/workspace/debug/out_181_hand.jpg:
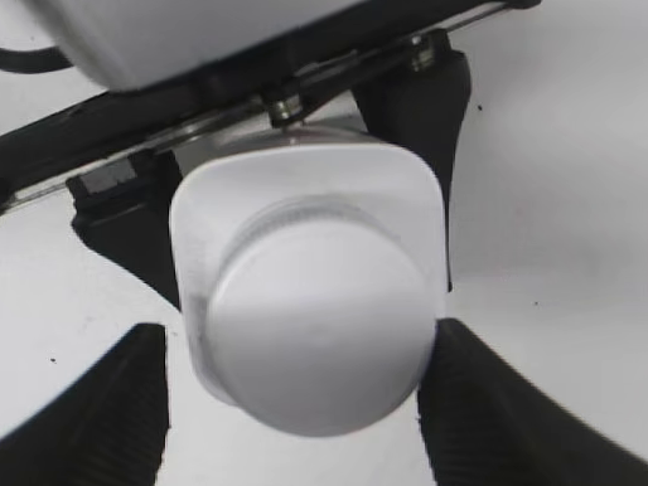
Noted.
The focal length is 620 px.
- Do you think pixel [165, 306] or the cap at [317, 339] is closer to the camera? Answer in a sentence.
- Between pixel [165, 306] and the cap at [317, 339], the one that comes first in depth is the cap at [317, 339].
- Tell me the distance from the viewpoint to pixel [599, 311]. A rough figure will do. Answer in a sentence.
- From where the picture was taken, pixel [599, 311] is about 23 cm away.
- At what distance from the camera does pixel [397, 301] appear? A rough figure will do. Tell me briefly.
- Measured from the camera, pixel [397, 301] is 10 cm away.
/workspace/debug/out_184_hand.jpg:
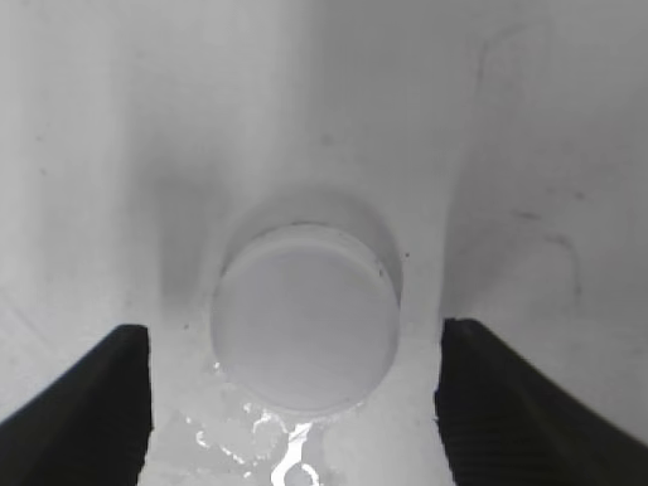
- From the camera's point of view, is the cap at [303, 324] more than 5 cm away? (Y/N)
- Y
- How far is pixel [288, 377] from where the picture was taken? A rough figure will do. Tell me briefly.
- Pixel [288, 377] appears at a camera distance of 13 cm.
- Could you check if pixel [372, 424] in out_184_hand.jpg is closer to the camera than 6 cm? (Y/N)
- N
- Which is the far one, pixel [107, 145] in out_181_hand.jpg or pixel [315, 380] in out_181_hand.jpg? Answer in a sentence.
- For pixel [107, 145] in out_181_hand.jpg versus pixel [315, 380] in out_181_hand.jpg, the deeper object is pixel [107, 145] in out_181_hand.jpg.
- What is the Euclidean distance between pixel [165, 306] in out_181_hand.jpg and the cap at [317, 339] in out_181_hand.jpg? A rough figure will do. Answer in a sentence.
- Pixel [165, 306] in out_181_hand.jpg and the cap at [317, 339] in out_181_hand.jpg are 14 cm apart.
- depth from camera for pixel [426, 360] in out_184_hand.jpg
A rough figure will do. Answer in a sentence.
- The camera sees pixel [426, 360] in out_184_hand.jpg at a depth of 14 cm.
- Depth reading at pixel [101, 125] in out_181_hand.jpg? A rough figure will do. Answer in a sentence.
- From where the picture was taken, pixel [101, 125] in out_181_hand.jpg is about 14 cm away.
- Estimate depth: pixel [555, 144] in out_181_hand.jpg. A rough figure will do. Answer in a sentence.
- Pixel [555, 144] in out_181_hand.jpg has a depth from the camera of 22 cm.
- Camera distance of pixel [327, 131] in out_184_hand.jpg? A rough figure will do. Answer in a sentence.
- The range from the camera to pixel [327, 131] in out_184_hand.jpg is 13 cm.
